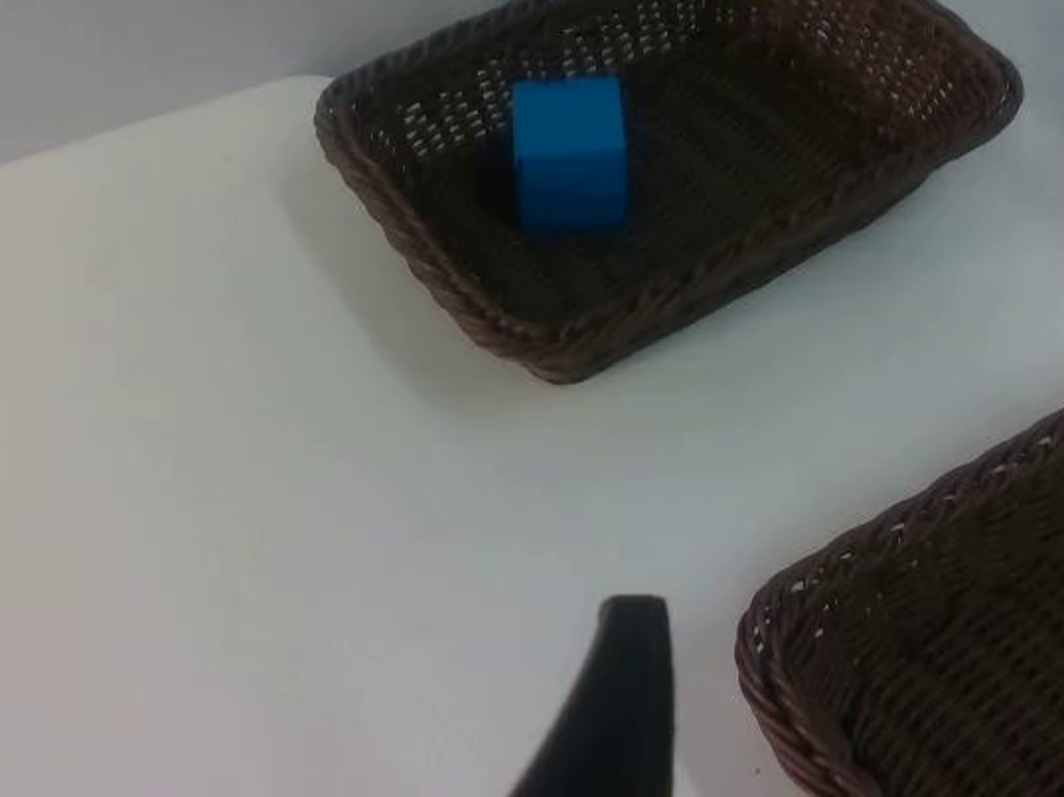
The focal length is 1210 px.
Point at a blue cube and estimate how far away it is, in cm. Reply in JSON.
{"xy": [569, 121], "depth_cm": 54.4}
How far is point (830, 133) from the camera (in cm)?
61.7
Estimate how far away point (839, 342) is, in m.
0.559
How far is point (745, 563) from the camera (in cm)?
49.1
